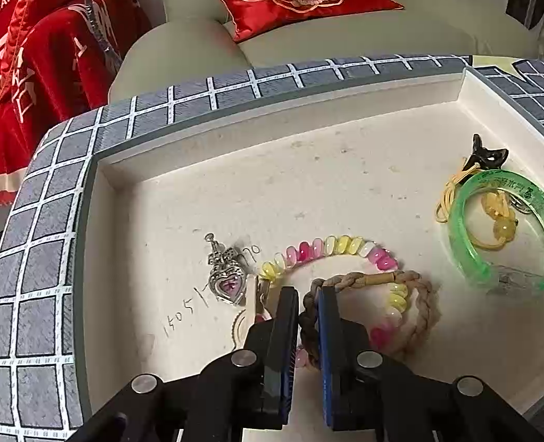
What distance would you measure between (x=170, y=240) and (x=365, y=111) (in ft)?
0.523

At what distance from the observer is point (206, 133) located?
197 mm

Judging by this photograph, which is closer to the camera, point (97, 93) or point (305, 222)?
point (305, 222)

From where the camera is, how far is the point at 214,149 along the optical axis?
0.676 feet

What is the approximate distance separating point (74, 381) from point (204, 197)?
0.132m

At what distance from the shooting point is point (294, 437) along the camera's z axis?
0.354 ft

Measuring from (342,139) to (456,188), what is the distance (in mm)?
83

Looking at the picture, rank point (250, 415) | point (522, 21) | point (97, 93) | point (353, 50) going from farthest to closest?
point (522, 21)
point (97, 93)
point (353, 50)
point (250, 415)

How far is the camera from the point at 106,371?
11.9cm

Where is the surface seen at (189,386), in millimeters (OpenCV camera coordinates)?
(-22, 41, 72)

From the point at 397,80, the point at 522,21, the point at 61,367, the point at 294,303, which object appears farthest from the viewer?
the point at 522,21

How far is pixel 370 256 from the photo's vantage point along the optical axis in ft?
0.489

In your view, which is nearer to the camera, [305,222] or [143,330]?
[143,330]

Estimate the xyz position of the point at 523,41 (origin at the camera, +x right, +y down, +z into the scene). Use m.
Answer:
(0.580, -0.428, 0.494)

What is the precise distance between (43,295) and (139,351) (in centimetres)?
8.5

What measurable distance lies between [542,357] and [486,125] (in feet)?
0.599

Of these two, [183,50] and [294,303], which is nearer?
[294,303]

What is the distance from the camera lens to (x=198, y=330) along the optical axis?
0.141 metres

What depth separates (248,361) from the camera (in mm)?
75

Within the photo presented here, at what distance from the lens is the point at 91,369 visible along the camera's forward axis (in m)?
0.109

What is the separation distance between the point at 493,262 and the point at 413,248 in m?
0.046

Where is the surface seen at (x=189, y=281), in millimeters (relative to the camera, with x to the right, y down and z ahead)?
(-42, 30, 157)

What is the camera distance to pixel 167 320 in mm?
145
